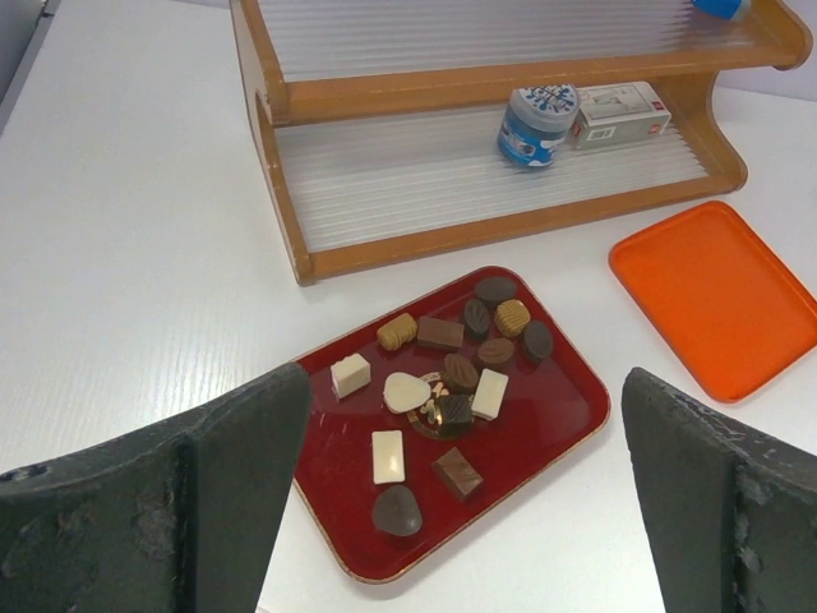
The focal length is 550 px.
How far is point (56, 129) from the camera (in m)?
0.47
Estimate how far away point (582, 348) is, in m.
0.49
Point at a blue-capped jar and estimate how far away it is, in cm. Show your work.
Location: (541, 109)
Opposite edges: (505, 112), (567, 132)
Span in pixels = √((567 - 505)² + (132 - 112)²) = 65 px
Physical span ≈ 6.1 cm
Depth = focal length × physical span / span in pixels = 550 × 6.1 / 65 = 51.6 cm
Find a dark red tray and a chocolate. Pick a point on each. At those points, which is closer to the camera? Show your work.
Dark red tray: pixel (553, 414), depth ≈ 44.5 cm
Chocolate: pixel (452, 466), depth ≈ 39.4 cm
Depths: 39.4 < 44.5
Answer: chocolate
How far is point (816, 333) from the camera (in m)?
0.56
